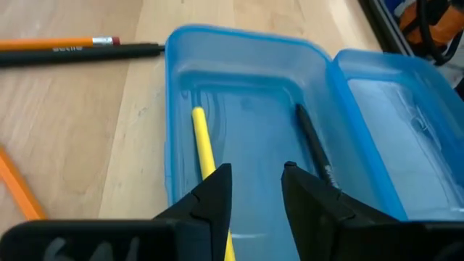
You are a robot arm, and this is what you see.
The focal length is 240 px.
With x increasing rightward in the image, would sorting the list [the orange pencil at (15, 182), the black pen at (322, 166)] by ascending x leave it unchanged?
yes

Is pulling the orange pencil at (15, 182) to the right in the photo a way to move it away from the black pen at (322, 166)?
no

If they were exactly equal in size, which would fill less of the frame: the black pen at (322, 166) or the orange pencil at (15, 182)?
the black pen

